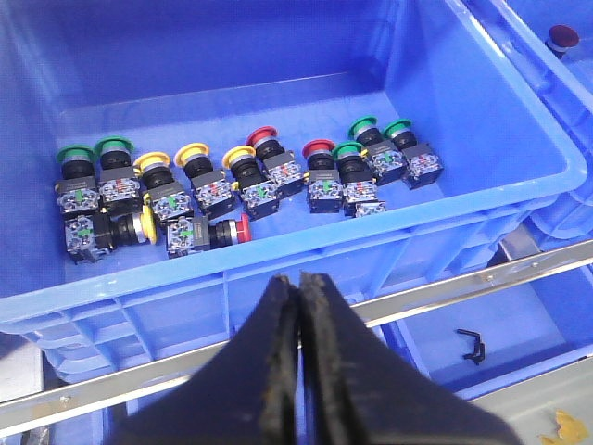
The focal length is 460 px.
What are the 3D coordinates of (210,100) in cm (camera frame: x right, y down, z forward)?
(-10.5, -12.4, 55.4)

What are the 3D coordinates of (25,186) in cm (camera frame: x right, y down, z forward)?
(-21.4, -1.3, 36.3)

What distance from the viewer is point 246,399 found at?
57mm

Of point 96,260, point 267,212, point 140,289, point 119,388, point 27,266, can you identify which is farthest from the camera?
point 267,212

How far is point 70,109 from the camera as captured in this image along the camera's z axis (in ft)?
1.699

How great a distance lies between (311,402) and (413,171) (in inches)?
17.23

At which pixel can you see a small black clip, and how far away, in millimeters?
[478, 349], 969 millimeters

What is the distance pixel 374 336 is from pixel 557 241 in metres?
0.477

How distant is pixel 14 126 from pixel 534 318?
1.063m

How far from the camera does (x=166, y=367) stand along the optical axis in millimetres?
371

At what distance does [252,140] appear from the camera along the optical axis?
50.1cm

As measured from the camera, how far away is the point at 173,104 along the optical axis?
0.544 metres

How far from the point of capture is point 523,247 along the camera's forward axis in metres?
0.471

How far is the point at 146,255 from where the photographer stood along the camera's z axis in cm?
43.4

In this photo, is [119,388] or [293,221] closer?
[119,388]

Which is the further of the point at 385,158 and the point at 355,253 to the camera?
the point at 385,158

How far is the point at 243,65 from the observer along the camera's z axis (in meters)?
0.544

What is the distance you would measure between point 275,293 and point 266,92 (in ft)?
1.656
